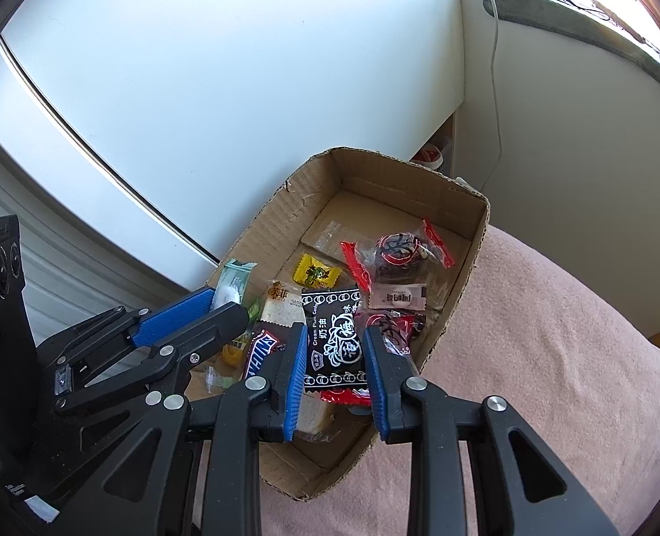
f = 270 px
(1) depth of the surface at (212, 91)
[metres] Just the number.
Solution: 0.161
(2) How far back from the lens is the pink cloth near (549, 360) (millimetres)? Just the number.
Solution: 166
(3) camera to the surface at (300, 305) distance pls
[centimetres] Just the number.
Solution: 20.2
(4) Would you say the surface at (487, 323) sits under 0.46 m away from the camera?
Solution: yes
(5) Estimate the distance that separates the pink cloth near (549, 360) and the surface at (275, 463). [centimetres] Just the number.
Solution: 24.7
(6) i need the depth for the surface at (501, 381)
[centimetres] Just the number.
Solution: 17.4
